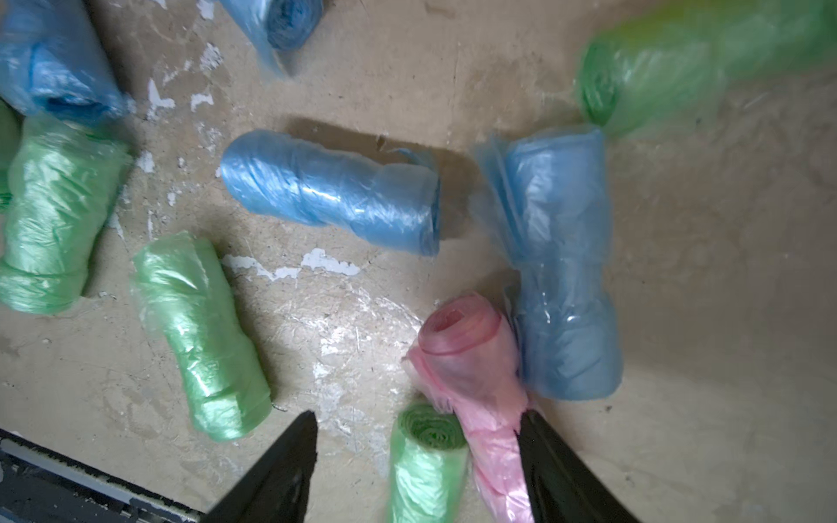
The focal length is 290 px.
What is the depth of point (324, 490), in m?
0.187
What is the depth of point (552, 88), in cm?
13.8
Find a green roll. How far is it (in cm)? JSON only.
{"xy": [181, 291], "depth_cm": 15.2}
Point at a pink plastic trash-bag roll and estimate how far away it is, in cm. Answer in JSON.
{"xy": [463, 358], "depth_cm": 11.8}
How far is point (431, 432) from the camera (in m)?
0.146
